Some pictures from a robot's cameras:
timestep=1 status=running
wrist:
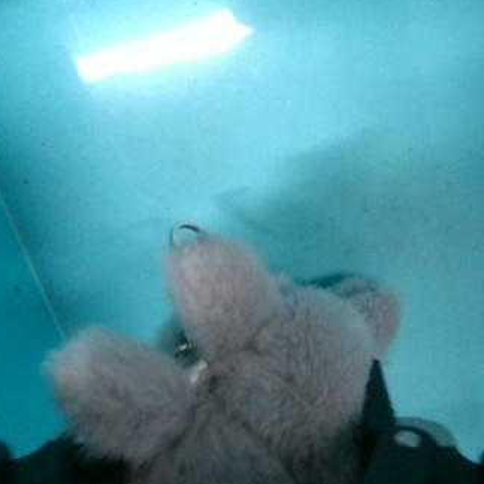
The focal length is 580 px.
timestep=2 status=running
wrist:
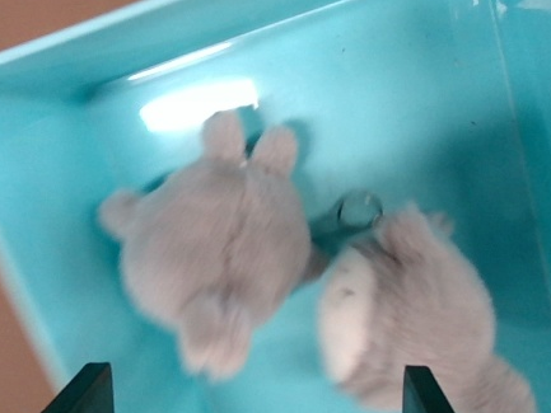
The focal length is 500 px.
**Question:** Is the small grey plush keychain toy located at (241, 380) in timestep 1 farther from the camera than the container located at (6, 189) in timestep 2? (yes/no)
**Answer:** No.

